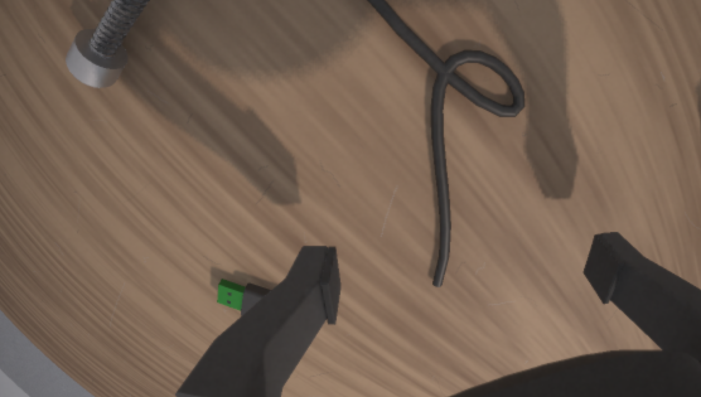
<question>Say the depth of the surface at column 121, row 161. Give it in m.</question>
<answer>0.131 meters</answer>
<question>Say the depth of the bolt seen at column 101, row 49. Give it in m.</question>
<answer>0.094 meters</answer>
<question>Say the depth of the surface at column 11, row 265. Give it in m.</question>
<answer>0.179 meters</answer>
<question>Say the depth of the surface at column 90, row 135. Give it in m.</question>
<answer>0.127 meters</answer>
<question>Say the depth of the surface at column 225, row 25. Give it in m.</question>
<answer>0.104 meters</answer>
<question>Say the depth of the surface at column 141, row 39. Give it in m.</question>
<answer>0.107 meters</answer>
